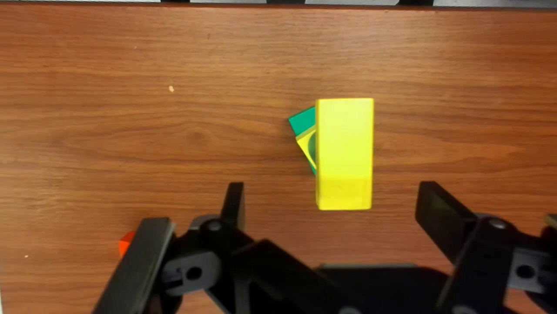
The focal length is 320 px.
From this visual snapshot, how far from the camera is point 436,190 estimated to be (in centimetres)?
14.6

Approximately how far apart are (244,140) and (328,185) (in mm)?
136

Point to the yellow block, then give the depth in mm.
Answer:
[345, 153], 177 mm

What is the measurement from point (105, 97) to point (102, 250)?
15.2 centimetres

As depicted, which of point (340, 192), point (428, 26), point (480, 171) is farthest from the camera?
point (480, 171)

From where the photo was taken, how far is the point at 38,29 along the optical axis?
0.939ft

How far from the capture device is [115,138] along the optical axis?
0.986 ft

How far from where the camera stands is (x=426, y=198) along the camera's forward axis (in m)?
0.152

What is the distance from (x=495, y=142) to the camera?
0.970ft

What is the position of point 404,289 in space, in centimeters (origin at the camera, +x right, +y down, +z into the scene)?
(3.4, 3.6, 8.7)

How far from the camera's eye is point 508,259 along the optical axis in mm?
91

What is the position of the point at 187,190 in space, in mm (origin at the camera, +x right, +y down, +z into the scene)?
(-88, 31, 308)

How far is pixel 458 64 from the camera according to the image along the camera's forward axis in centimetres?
28.4

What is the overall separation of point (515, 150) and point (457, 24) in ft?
0.419

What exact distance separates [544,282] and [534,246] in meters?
0.013

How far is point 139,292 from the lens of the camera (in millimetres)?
82

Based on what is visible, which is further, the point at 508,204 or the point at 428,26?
the point at 508,204

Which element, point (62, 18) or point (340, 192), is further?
point (62, 18)
